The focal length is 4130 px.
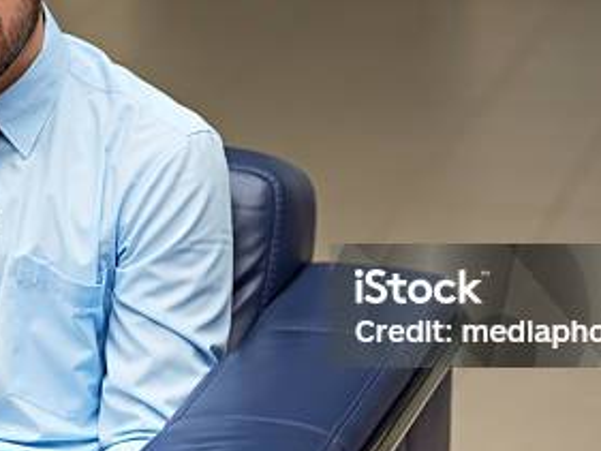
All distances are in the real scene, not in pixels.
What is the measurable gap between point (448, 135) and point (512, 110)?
1.56ft

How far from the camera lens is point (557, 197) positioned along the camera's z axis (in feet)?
31.7

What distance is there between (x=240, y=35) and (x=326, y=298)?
797cm

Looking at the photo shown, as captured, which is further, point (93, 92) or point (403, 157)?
point (403, 157)

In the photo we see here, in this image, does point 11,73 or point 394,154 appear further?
point 394,154

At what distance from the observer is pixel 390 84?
11.7 meters

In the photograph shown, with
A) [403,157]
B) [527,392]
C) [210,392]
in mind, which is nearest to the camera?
[210,392]

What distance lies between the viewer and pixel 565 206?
953 centimetres

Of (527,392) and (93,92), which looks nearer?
(93,92)

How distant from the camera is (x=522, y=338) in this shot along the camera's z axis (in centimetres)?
482

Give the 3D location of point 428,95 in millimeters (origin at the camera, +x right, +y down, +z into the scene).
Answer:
(357, -363, 11481)

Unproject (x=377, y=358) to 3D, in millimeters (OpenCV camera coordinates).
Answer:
(87, 150, 4675)

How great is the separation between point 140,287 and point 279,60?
7729 mm

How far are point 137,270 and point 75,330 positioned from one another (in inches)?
4.1

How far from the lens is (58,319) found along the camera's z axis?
4544 mm

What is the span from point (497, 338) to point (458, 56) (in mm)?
7507

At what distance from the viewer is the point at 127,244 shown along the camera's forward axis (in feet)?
14.9

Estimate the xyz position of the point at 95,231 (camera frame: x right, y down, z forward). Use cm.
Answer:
(-23, 1, 455)

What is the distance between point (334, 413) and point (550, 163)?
586 centimetres

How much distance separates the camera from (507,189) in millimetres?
9798

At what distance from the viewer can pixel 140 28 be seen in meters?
13.0

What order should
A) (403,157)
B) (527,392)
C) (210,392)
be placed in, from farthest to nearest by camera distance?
(403,157), (527,392), (210,392)

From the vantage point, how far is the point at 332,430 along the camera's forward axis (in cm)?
430
